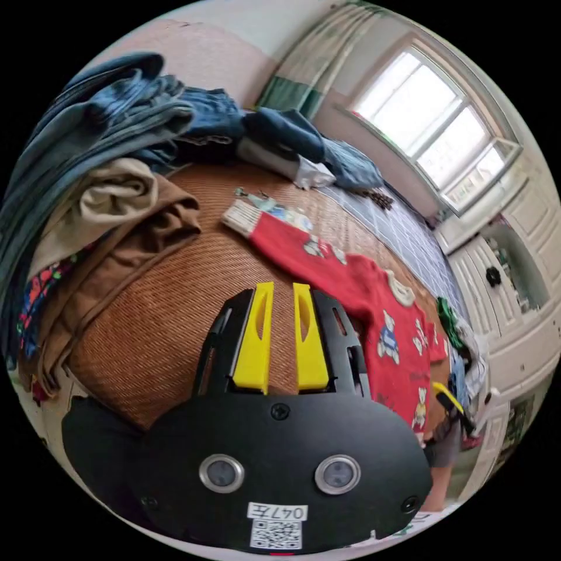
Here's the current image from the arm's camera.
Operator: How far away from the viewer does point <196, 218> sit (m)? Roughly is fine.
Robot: It's about 0.26 m away.
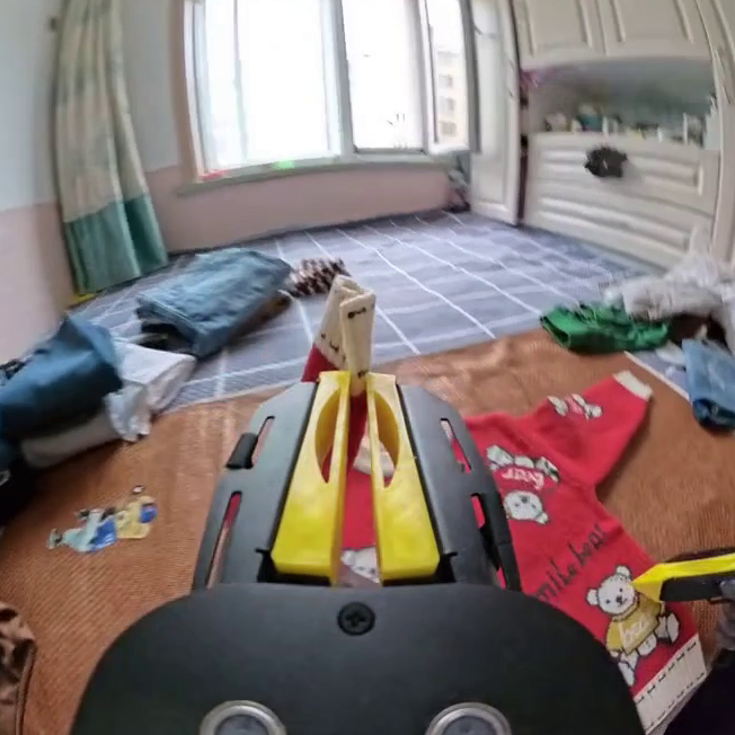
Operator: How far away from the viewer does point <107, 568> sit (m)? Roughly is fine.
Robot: It's about 0.32 m away.
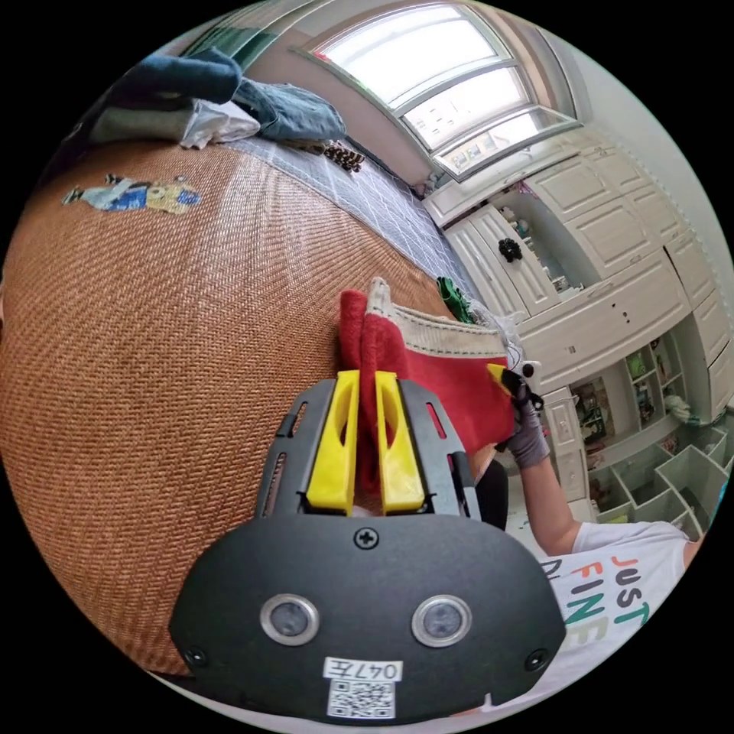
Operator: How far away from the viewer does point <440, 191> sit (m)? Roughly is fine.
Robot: It's about 1.95 m away.
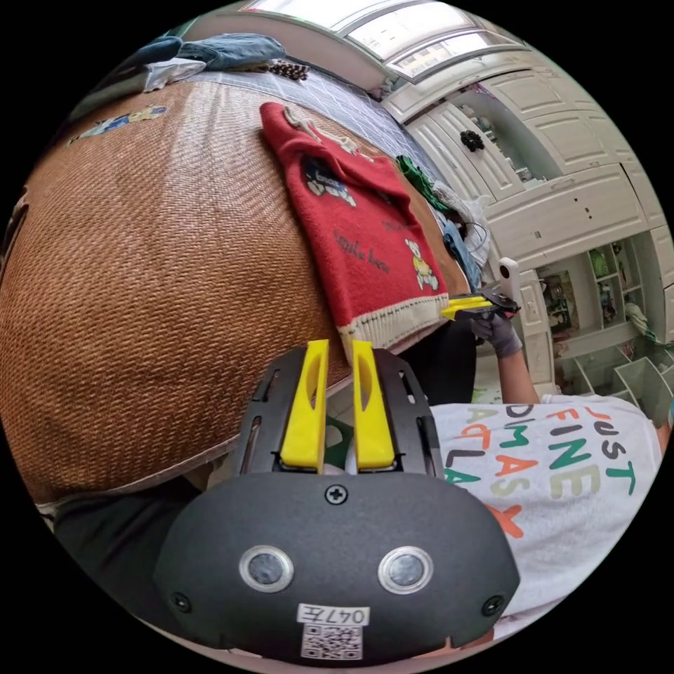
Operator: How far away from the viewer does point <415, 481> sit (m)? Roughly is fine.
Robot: It's about 0.05 m away.
